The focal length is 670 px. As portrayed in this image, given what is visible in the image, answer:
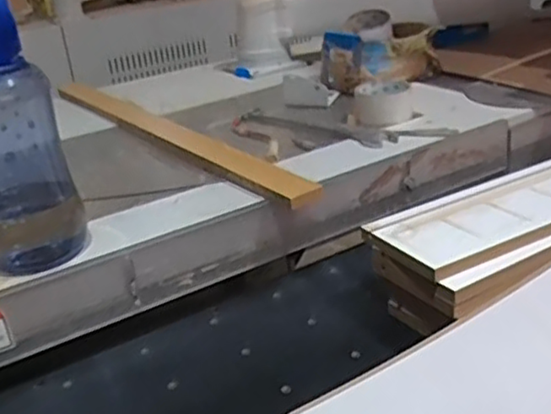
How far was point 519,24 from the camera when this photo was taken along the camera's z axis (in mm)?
1290

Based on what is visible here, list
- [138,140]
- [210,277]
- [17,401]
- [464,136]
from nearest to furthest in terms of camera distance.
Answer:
[17,401] < [210,277] < [464,136] < [138,140]

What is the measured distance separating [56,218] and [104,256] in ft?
0.20

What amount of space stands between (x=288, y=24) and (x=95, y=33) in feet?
4.70

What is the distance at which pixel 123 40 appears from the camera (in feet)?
8.32

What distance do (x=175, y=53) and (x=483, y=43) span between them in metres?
1.49

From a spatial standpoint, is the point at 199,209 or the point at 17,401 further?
the point at 199,209

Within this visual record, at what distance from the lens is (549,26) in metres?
1.27

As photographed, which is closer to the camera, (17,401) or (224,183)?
(17,401)

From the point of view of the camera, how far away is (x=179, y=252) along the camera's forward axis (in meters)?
0.72

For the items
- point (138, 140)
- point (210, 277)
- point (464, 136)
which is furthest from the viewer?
point (138, 140)

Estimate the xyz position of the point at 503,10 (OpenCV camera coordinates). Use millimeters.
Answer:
(432, -372, 1269)

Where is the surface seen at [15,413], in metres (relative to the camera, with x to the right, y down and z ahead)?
(-0.247, 0.196, 0.641)

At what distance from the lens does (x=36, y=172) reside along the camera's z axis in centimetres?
65.6

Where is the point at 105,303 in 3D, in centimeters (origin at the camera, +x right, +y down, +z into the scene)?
(-17.5, 10.0, 69.5)

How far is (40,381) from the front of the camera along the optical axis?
685 millimetres

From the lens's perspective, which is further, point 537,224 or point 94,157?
point 94,157

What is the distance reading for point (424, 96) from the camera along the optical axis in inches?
39.28

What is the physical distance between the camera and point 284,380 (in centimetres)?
64.7

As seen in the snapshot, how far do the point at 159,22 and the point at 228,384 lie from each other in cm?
211.6

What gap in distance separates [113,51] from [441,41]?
1564 mm

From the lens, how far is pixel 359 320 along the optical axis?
0.72 m

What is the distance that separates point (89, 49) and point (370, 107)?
177.1 centimetres
